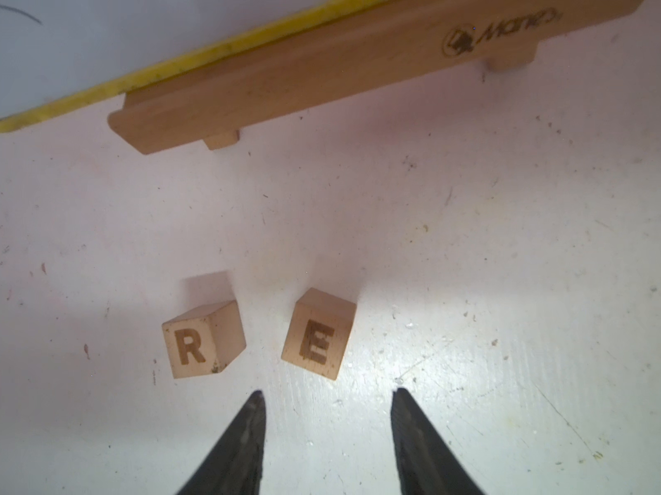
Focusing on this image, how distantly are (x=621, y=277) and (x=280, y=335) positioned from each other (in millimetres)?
186

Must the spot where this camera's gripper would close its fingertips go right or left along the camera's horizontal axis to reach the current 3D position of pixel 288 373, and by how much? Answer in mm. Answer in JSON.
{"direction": "left", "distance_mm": 28}

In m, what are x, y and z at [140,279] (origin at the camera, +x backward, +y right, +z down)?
(-0.191, -0.129, 0.020)

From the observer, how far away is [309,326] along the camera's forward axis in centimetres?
13.9

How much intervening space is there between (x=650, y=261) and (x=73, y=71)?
0.903 ft

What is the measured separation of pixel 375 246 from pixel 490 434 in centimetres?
11.9

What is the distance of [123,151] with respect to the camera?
0.185 m

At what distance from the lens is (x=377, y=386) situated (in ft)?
0.544

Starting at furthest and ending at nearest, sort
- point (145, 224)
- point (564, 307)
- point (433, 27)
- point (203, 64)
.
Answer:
point (145, 224) → point (564, 307) → point (203, 64) → point (433, 27)

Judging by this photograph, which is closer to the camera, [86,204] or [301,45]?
[301,45]

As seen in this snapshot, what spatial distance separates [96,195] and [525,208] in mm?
267

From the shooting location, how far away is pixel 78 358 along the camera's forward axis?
0.206 metres

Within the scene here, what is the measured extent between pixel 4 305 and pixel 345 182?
0.275 metres

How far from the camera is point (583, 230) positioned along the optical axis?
0.139 meters

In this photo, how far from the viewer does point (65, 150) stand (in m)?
0.193

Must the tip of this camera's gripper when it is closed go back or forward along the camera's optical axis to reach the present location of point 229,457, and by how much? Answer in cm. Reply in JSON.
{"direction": "back", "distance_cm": 2.9}

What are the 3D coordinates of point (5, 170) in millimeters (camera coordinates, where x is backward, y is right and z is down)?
(-204, -236, -53)

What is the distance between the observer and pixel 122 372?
0.200m

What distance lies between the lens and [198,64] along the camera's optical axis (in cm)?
11.7

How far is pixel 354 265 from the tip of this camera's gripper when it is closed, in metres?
0.079

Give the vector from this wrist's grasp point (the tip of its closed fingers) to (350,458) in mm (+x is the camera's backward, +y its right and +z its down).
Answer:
(-77, 11, 72)

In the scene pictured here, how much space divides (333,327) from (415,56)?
110 mm

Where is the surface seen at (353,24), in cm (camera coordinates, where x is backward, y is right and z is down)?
(-10.0, 0.9, -7.5)

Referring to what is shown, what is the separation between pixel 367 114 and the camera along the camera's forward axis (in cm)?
15.4

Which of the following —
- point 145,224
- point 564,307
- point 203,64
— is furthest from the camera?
point 145,224

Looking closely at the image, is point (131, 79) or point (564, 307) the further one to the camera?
point (564, 307)

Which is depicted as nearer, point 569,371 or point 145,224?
point 569,371
